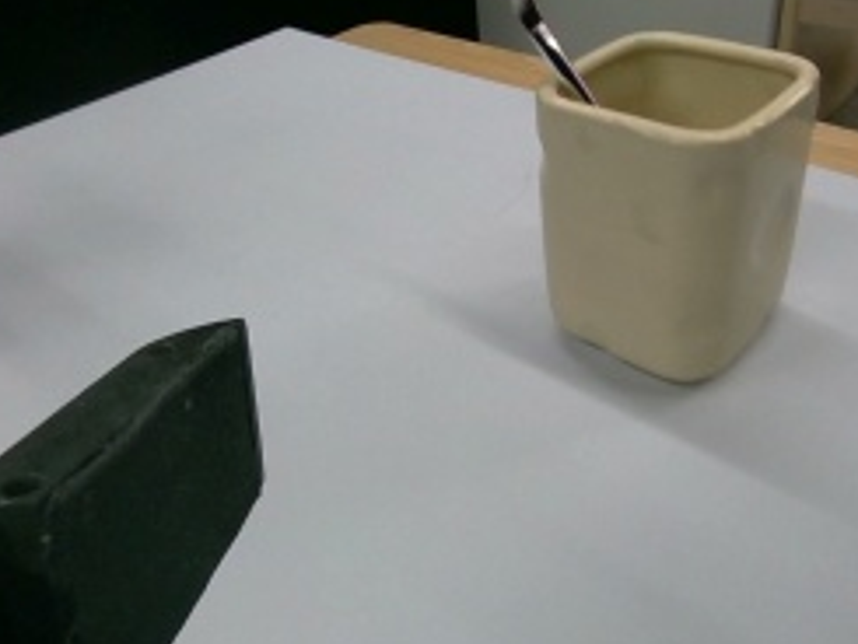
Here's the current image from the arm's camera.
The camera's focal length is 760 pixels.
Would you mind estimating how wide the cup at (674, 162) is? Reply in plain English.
The cup at (674, 162) is roughly 93 mm across.
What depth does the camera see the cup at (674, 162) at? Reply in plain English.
In camera coordinates, the cup at (674, 162) has a depth of 232 mm.
